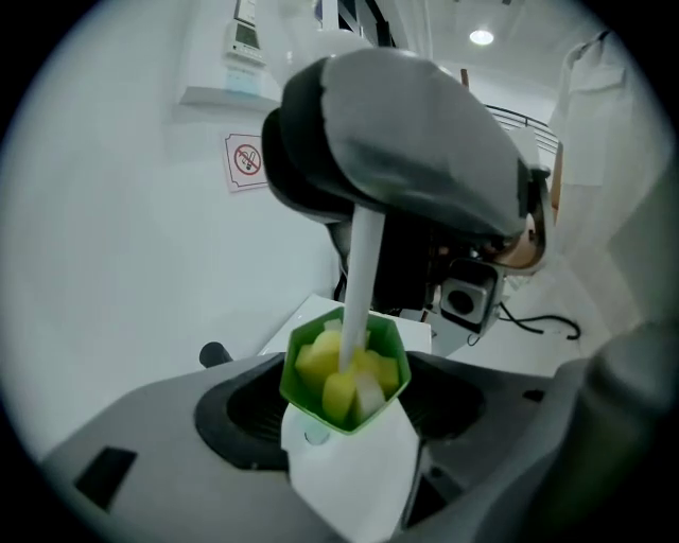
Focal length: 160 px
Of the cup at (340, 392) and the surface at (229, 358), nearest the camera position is the cup at (340, 392).
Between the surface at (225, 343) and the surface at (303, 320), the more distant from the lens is the surface at (303, 320).
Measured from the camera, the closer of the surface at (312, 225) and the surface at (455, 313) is the surface at (455, 313).
